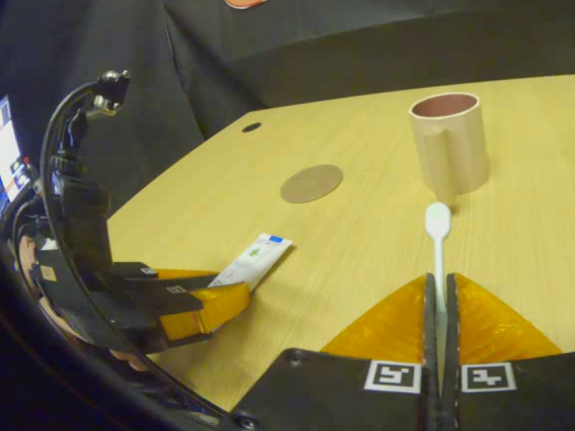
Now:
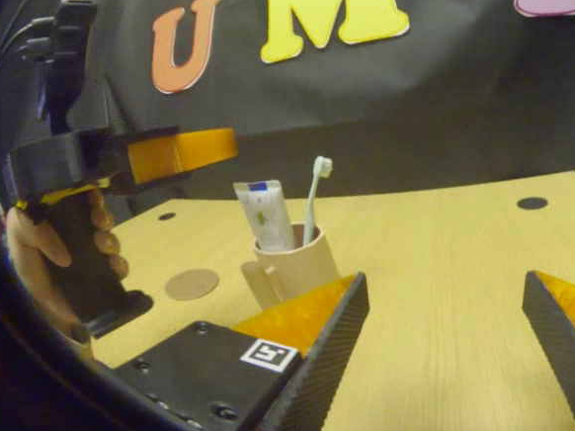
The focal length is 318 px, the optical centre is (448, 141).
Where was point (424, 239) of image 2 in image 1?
[542, 116]
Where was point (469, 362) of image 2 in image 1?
out of view
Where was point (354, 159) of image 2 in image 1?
[454, 50]
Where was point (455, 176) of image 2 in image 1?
[551, 69]
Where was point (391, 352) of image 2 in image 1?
[552, 200]
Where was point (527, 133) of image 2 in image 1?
out of view
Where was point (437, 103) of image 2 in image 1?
[536, 1]
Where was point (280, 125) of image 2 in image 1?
[378, 22]
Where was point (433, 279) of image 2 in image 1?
[564, 144]
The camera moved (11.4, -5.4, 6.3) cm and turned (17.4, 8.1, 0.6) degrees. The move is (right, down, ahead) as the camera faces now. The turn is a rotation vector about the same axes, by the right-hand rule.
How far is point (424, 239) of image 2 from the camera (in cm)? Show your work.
Match in image 1: (542, 116)
Lens distortion: too large to triangulate
Depth by eye ≈ 43.5 cm
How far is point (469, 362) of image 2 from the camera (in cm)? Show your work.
Match in image 1: out of view, so can't triangulate
Depth by eye ≈ 20.2 cm
